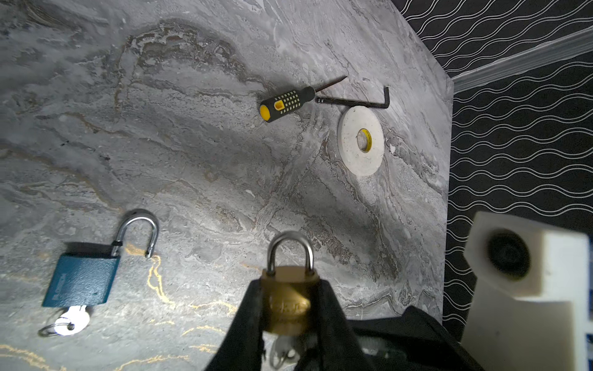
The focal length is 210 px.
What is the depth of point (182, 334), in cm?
21.0
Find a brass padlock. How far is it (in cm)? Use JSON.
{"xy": [289, 305], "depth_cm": 7.9}
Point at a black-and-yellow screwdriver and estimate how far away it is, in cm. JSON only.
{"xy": [289, 102], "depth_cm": 26.4}
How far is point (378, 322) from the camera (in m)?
0.113
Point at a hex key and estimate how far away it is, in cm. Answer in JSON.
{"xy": [352, 102], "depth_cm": 36.8}
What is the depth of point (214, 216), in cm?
23.3
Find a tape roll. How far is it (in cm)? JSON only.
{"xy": [360, 141], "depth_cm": 37.8}
